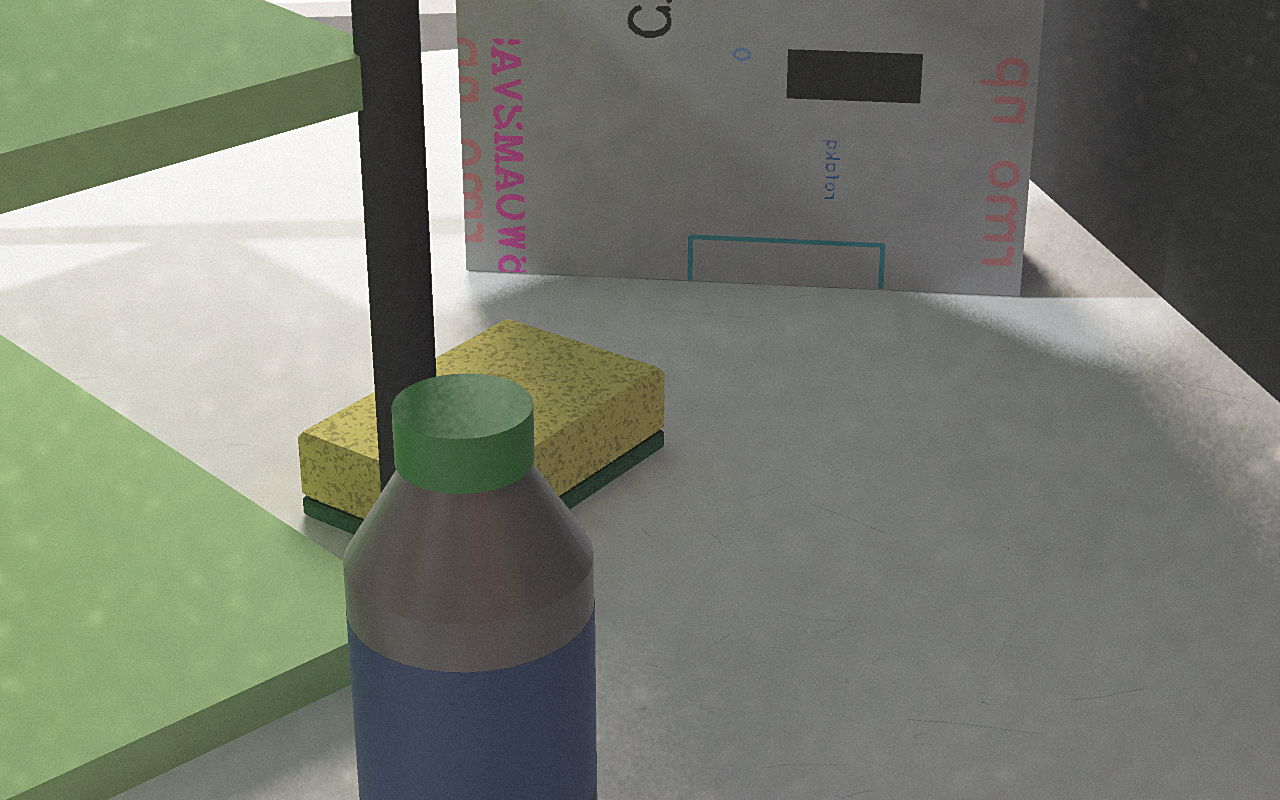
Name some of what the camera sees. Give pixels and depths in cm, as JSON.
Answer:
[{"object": "bottle", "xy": [471, 610], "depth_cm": 47.2}]

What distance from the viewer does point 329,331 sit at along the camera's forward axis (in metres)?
0.791

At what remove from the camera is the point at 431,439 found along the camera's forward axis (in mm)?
467

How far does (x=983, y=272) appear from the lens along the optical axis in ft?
2.665

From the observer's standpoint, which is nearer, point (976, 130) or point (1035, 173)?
point (976, 130)

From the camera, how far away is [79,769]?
54.7 centimetres

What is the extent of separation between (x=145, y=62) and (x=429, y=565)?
5.66 inches

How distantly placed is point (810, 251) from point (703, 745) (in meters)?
0.283

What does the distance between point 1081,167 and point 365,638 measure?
0.466 metres

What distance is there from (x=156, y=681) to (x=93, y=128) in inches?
6.24

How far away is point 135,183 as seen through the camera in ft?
2.995

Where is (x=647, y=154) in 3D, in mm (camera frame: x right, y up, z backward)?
(3, 87, -806)

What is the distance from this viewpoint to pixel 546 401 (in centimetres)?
68.3

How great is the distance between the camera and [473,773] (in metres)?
0.489

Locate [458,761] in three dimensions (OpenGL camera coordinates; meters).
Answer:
(-0.039, -0.078, -0.488)

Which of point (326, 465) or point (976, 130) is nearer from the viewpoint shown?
point (326, 465)

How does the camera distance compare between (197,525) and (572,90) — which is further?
(572,90)

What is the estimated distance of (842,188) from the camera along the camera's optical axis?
2.636 feet
